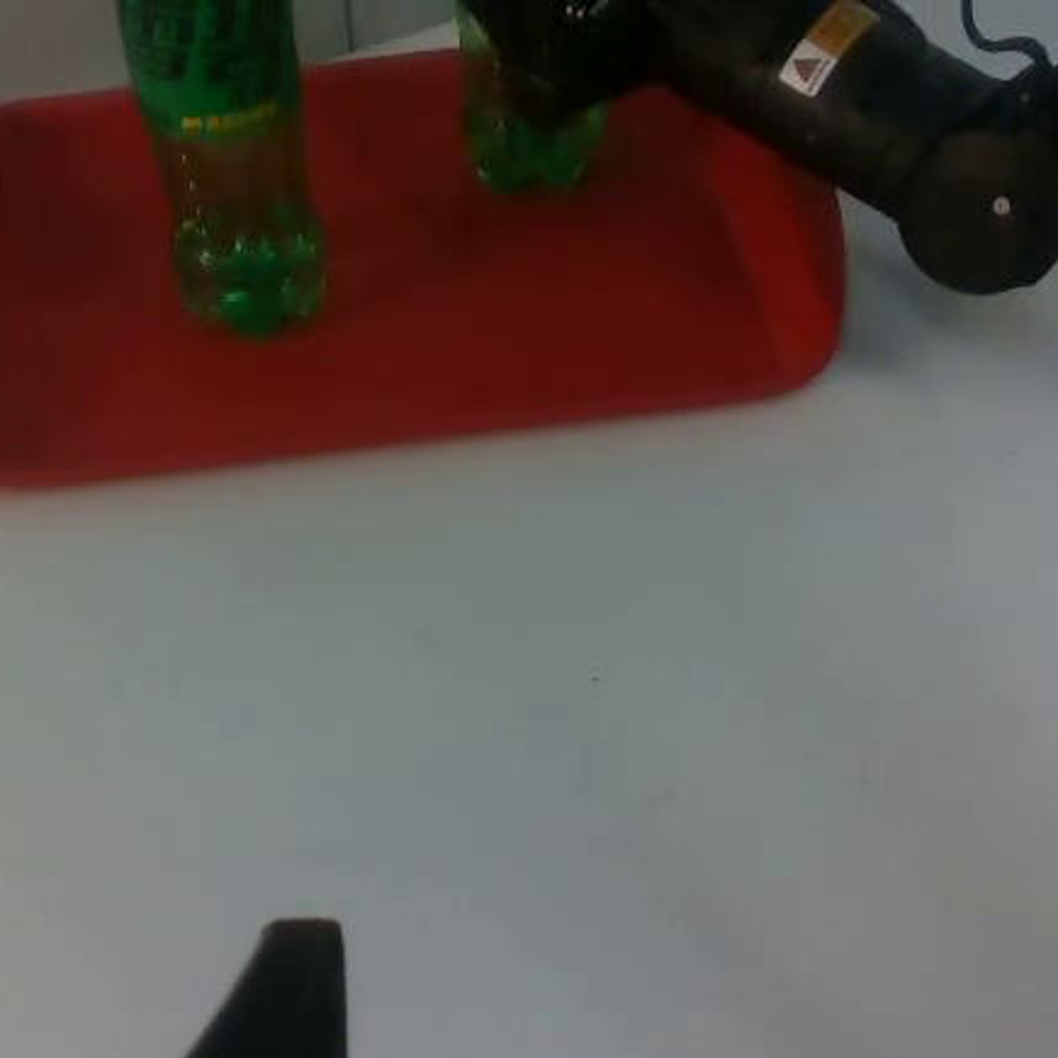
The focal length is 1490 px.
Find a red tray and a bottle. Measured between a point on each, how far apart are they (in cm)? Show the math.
Red tray: pixel (674, 285), depth ≈ 61.7 cm
Bottle: pixel (215, 62), depth ≈ 51.4 cm
Difference in the image plane ≈ 18.6 cm
Depth difference = 61.7 - 51.4 = 10.3 cm
Distance = sqrt(difference in the image plane^2 + depth difference^2) = sqrt(18.6^2 + 10.3^2) = 21.3 cm
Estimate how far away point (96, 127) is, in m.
0.701
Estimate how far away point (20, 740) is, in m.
0.494
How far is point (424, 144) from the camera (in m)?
0.692
